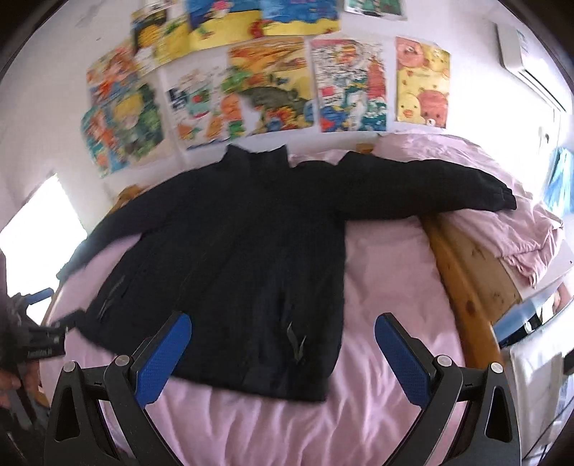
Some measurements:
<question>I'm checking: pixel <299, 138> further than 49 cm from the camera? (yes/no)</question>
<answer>yes</answer>
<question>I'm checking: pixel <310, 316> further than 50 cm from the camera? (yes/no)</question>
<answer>no</answer>
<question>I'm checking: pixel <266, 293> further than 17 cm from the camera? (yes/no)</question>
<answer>yes</answer>
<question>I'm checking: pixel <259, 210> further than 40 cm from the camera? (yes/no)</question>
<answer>yes</answer>
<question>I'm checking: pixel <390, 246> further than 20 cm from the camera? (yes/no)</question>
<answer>yes</answer>
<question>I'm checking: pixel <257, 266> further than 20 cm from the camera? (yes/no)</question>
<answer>yes</answer>
